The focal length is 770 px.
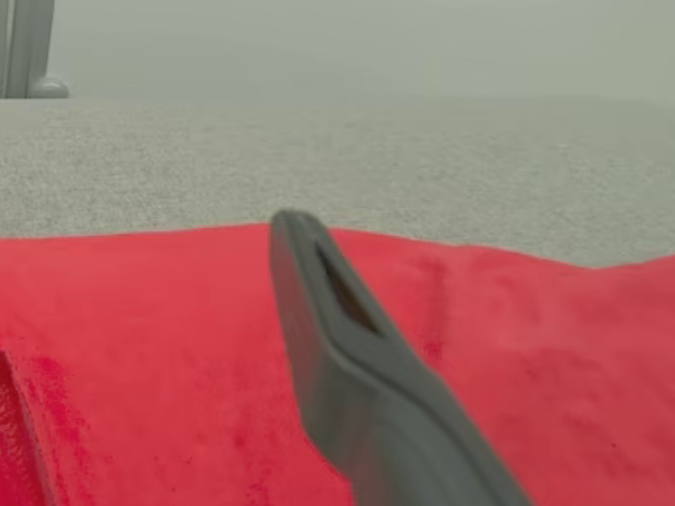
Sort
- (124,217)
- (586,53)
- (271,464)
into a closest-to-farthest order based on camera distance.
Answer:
(271,464) → (124,217) → (586,53)

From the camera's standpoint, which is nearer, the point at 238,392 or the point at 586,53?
the point at 238,392

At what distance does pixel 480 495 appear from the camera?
74 mm

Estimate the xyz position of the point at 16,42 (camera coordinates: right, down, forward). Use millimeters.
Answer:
(-290, -196, 656)

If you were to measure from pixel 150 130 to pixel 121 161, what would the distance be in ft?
0.159

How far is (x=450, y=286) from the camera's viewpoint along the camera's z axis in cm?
29.7

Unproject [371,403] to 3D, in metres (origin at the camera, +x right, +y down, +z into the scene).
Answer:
(0.003, 0.015, 0.081)

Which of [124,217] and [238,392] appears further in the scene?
[124,217]

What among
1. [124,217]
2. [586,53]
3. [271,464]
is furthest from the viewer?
[586,53]

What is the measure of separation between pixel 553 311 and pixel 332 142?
0.626 ft

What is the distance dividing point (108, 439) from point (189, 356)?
0.132 ft

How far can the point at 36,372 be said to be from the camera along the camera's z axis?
7.30 inches

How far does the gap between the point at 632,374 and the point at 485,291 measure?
1.94 inches

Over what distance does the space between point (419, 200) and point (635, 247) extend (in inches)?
4.39

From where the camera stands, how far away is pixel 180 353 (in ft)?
0.707

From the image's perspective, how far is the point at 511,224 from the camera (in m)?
0.422

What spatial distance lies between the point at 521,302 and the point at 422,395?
0.214m

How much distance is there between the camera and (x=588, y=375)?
0.903 ft

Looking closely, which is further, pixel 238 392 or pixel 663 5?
pixel 663 5

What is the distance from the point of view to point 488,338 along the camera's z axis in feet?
0.880

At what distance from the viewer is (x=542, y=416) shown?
10.25 inches

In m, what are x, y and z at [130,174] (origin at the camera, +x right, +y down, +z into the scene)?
(-0.094, -0.037, 0.350)

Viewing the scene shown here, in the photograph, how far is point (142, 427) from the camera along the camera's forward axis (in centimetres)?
19.2
